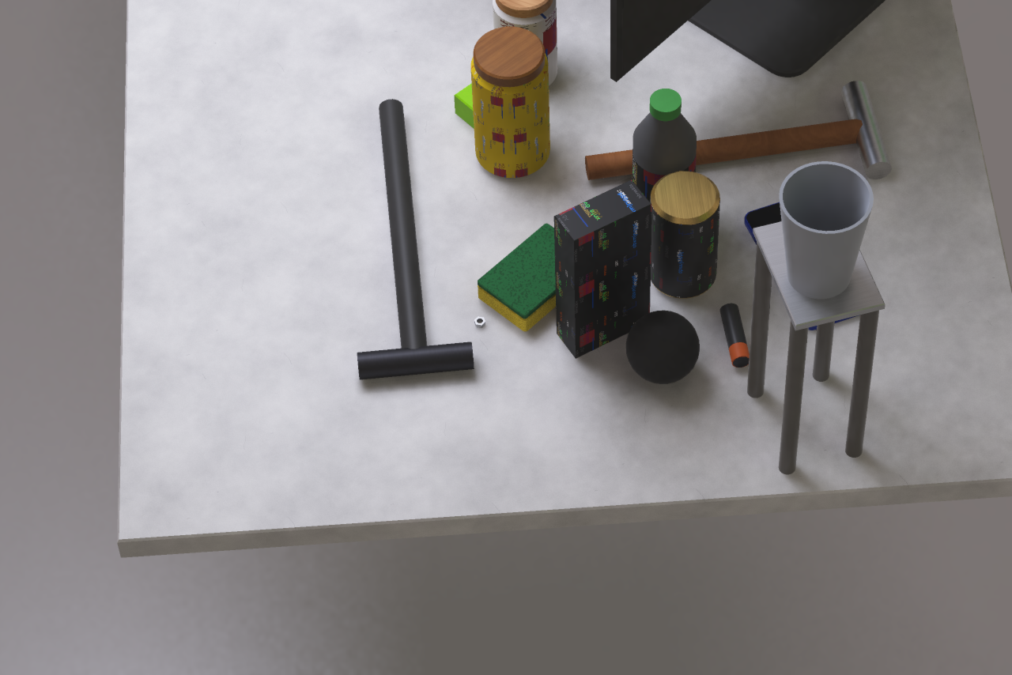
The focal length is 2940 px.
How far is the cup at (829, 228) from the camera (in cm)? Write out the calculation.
Real span ≈ 11.9 cm
Edges: (822, 162), (836, 294)
Span in pixels = √((836 − 822)² + (294 − 162)²) = 133 px
Distance = focal length × real span ÷ span in pixels = 2940 × 11.9 ÷ 133 = 263.1 cm
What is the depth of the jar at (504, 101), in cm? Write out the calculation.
Real span ≈ 7.5 cm
Edges: (473, 102), (549, 101)
Span in pixels = √((549 − 473)² + (102 − 101)²) = 76 px
Distance = focal length × real span ÷ span in pixels = 2940 × 7.5 ÷ 76 = 290.1 cm
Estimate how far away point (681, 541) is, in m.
3.755
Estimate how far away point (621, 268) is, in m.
2.756
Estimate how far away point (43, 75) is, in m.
4.267
